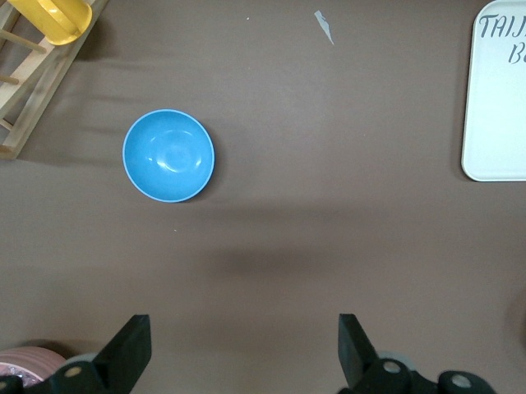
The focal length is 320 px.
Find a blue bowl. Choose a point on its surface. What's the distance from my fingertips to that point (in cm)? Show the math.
Where the fingertips would meet: pixel (245, 320), depth ≈ 16.4 cm
Blue bowl: pixel (167, 148), depth ≈ 49.9 cm
Forward = object depth - fingertip depth = 49.9 - 16.4 = 33.5 cm
Right of the fingertips ≈ -14.4 cm
Down from the fingertips ≈ -14.5 cm
Total distance = sqrt(forward^2 + right^2 + down^2) = sqrt(33.5^2 + (-14.4)^2 + (-14.5)^2) = 39.2 cm
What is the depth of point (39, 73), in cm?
45.3
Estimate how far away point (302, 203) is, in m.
0.521
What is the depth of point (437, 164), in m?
0.506
